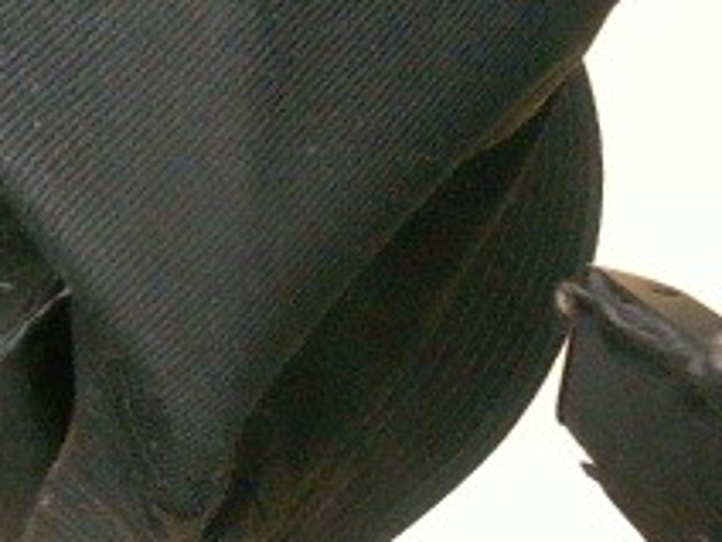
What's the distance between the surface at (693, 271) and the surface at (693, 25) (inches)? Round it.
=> 5 inches
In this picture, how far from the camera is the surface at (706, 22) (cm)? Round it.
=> 44 centimeters
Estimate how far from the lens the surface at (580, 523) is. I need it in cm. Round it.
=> 38 centimeters
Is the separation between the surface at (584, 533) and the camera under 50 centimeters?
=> Yes
